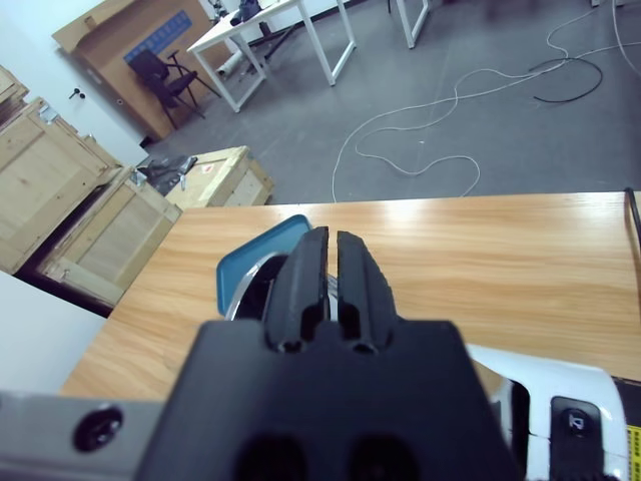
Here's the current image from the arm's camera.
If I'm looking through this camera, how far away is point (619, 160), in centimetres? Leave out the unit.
122.7
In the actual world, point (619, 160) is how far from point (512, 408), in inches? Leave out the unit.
64.6
